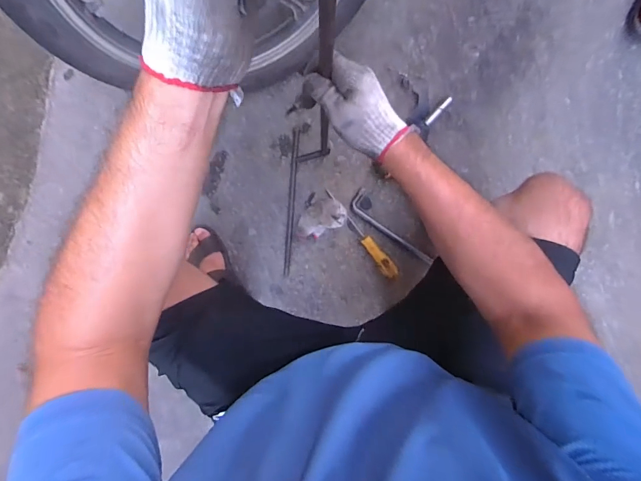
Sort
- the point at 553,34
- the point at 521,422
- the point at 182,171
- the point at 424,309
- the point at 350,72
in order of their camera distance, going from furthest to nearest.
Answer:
the point at 553,34
the point at 424,309
the point at 350,72
the point at 521,422
the point at 182,171

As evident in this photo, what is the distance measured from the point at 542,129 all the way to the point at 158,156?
837 mm

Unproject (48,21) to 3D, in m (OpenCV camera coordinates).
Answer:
(-0.372, -0.301, 0.505)

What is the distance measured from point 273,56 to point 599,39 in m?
0.679

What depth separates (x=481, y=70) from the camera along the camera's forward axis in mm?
788

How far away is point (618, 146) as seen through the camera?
31.45 inches

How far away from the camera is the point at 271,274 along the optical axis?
2.924 ft

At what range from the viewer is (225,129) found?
85.1cm

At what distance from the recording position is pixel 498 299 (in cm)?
37.0

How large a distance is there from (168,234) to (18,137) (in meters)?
0.936

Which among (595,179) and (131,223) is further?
(595,179)

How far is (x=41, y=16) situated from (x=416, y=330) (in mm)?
701

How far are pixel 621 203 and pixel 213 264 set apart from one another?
92.4 centimetres

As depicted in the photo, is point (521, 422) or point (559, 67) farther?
point (559, 67)

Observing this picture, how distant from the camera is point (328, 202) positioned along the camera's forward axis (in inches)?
32.28

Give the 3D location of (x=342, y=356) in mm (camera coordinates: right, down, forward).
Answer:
(26, 141, 448)

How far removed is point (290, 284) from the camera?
2.917 feet

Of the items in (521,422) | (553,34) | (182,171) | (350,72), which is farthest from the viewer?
(553,34)

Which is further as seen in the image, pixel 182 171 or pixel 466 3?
pixel 466 3

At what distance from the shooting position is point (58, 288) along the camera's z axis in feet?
0.849

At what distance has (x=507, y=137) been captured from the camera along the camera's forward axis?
80.9cm

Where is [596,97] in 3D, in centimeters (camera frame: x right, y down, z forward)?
(59.3, -30.6, 79.0)

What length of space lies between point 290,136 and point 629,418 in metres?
0.739
